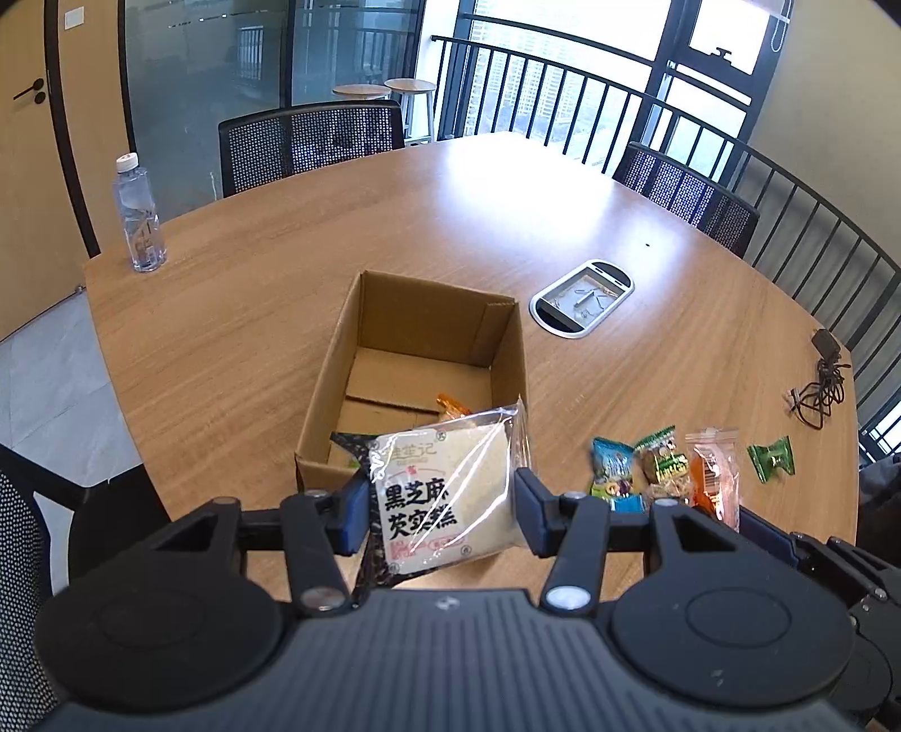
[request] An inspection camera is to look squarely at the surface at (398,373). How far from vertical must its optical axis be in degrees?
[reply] Approx. 3 degrees.
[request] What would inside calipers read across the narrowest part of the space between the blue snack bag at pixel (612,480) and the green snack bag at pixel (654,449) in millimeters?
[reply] Approx. 9 mm.
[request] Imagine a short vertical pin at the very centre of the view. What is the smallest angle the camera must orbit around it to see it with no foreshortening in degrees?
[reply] Approx. 47 degrees.
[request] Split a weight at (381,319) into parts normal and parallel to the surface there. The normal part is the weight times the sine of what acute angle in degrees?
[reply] Approx. 3 degrees.
